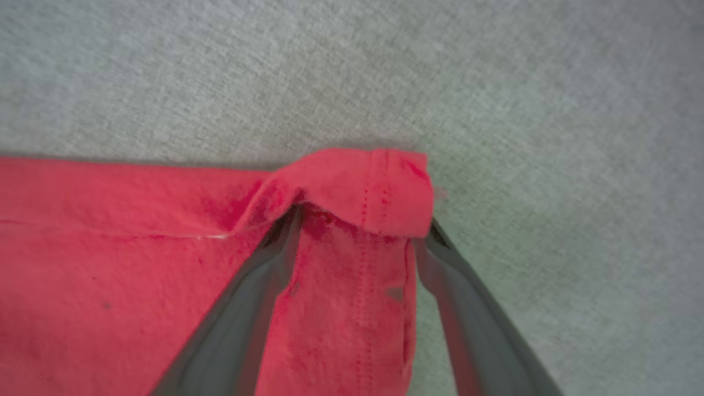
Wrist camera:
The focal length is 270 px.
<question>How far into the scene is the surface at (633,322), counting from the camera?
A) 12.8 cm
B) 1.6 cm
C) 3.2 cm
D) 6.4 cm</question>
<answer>A) 12.8 cm</answer>
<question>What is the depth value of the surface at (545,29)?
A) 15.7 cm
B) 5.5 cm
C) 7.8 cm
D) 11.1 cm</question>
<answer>C) 7.8 cm</answer>
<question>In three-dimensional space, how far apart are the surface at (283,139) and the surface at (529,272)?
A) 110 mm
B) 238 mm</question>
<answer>A) 110 mm</answer>
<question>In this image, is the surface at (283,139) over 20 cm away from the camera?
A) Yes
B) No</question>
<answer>B) No</answer>
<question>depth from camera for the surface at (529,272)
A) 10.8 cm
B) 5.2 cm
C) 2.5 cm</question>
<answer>A) 10.8 cm</answer>
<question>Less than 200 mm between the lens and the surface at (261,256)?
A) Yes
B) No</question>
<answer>A) Yes</answer>
